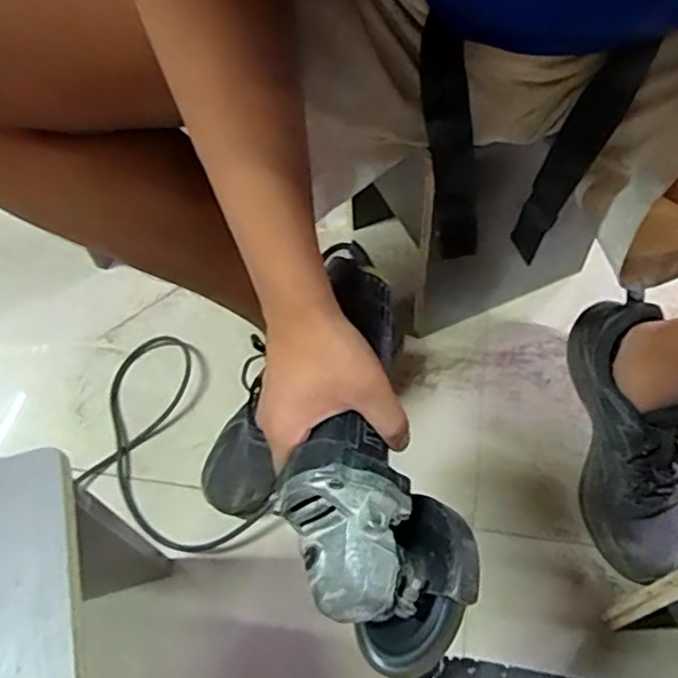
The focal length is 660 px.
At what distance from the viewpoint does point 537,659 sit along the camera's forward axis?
653 mm

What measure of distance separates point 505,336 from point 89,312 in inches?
21.39

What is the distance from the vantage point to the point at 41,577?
42.0 centimetres

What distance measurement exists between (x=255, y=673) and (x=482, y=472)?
312 mm

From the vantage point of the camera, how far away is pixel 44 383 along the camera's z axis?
834 mm

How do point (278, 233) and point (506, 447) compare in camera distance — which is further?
point (506, 447)

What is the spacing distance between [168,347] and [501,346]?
0.415 metres

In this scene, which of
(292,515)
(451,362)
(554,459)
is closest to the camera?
(292,515)

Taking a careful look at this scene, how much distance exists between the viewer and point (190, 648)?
0.663m

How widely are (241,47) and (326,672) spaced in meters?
0.562

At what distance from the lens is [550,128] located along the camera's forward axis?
0.517 meters

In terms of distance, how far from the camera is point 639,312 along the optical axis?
0.640 metres

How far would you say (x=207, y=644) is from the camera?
0.667 m

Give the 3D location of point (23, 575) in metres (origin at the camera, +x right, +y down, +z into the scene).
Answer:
(-0.196, 0.147, 0.421)

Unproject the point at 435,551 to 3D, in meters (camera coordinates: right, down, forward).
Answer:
(0.057, 0.126, 0.392)

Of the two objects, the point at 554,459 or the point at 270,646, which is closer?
the point at 270,646

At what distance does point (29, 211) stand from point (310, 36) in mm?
224

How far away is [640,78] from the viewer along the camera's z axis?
0.407 meters

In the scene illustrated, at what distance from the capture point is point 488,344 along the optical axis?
0.828m

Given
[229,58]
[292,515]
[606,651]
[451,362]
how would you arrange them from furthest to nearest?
[451,362] → [606,651] → [292,515] → [229,58]

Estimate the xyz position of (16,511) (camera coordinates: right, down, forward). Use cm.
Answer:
(-21.1, 11.3, 44.3)

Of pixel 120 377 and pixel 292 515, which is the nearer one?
pixel 292 515

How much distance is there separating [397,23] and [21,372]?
2.097 feet
